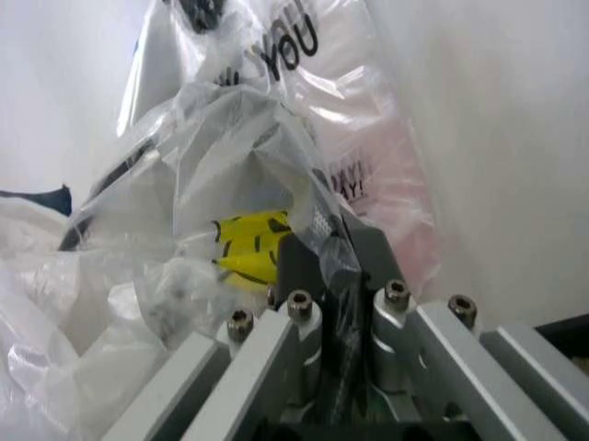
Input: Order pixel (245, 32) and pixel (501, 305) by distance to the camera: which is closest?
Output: Pixel (245, 32).
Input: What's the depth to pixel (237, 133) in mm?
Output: Approximately 144 millimeters.
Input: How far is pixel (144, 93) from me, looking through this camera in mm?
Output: Approximately 385 millimeters.
